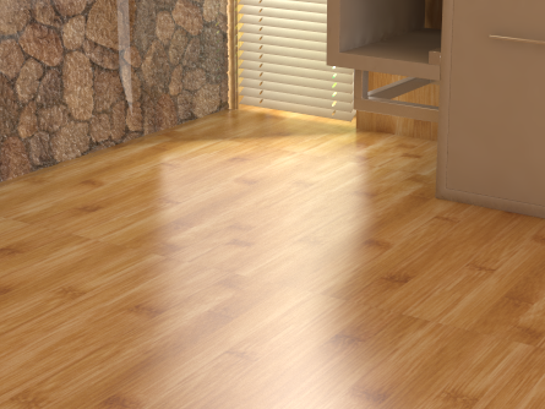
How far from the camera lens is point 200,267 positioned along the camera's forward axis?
2312 mm

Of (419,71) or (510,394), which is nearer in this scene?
(510,394)

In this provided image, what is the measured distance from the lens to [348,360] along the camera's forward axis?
190cm

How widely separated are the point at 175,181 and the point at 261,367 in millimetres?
1080

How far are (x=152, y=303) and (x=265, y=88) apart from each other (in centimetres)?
152

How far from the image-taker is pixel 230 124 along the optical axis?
11.3ft

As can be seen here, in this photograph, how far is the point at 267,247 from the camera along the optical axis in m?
2.41

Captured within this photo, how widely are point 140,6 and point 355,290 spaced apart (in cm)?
133

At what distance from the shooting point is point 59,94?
2950mm

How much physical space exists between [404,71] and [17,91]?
38.4 inches

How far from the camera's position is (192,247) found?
2420mm

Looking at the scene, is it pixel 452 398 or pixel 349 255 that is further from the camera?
pixel 349 255

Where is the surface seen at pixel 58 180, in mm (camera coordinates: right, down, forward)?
(-546, -65, 2895)

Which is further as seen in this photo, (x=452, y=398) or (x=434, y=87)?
(x=434, y=87)

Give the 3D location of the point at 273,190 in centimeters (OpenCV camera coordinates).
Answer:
(0, -4, 280)

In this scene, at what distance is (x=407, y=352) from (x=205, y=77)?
5.67 feet

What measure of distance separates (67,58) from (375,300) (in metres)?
1.24

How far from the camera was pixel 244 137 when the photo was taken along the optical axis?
3.29 metres

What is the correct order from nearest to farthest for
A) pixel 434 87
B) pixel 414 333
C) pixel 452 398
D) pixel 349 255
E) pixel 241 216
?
pixel 452 398 → pixel 414 333 → pixel 349 255 → pixel 241 216 → pixel 434 87

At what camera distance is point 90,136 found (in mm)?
3075

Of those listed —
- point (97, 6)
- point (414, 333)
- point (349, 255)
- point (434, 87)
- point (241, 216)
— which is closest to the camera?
point (414, 333)

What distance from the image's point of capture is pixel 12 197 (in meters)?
2.76

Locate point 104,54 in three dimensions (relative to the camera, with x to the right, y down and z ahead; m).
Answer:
(-0.46, -0.42, 3.06)
